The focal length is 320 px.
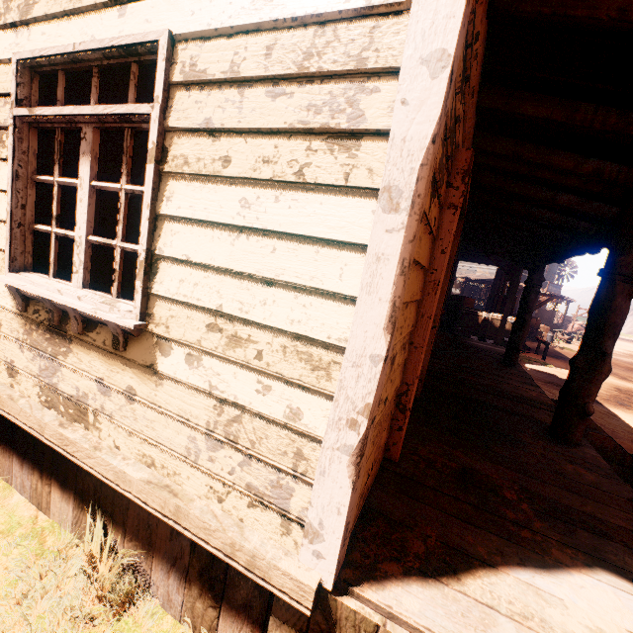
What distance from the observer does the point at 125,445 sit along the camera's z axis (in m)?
1.95

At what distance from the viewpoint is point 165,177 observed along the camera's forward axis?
1.67 meters

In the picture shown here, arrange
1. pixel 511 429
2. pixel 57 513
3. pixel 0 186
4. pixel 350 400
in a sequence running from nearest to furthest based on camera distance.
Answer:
pixel 350 400 < pixel 0 186 < pixel 57 513 < pixel 511 429

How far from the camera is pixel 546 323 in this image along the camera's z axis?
29.6 m

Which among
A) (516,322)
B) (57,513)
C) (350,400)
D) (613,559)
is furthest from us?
(516,322)

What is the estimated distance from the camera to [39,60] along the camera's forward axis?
2.01m

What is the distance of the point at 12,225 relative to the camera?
222 centimetres

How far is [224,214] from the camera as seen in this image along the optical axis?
1.52 metres

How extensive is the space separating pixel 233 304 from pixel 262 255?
28 cm

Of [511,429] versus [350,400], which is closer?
[350,400]

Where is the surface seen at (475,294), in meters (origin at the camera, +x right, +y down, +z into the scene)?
(14.97, -2.10, 29.84)

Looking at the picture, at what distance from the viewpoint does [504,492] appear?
2340 mm

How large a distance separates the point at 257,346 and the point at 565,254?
676 centimetres

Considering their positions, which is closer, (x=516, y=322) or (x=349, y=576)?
(x=349, y=576)

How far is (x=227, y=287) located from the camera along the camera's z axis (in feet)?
5.09

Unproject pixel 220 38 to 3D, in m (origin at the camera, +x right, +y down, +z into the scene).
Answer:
(-0.45, -1.30, 1.47)

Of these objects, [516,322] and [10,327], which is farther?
[516,322]

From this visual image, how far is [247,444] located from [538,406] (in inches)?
184

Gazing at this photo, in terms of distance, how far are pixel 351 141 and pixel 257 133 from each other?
1.50ft

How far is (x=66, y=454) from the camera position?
2029 mm

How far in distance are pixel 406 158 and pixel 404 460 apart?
7.22 feet

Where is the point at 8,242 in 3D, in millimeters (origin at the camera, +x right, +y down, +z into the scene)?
(-2177, -521, 2236)

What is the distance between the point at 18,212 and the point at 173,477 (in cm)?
214
